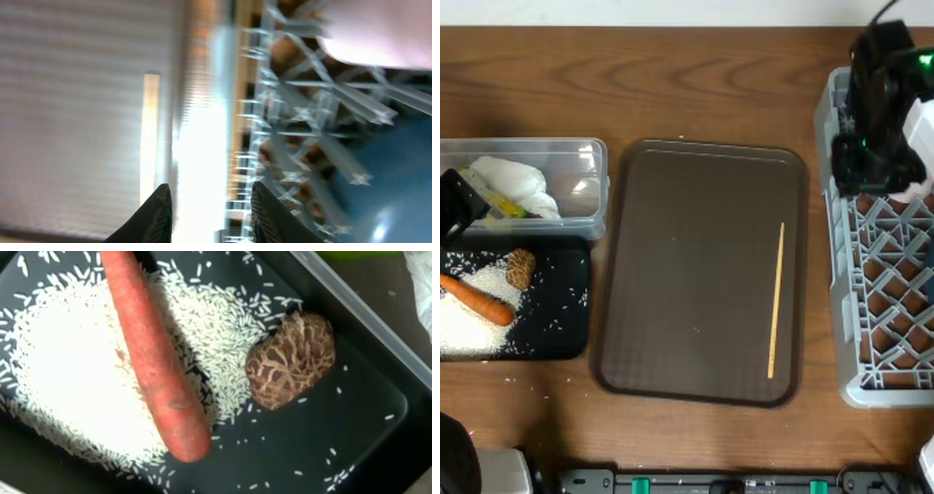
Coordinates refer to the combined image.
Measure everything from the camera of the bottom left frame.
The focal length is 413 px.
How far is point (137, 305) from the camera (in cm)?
21.3
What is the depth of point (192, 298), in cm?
23.8
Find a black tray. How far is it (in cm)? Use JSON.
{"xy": [377, 419], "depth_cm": 29.1}
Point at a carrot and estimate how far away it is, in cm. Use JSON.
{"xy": [153, 347], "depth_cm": 22.0}
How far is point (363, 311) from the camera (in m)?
0.169
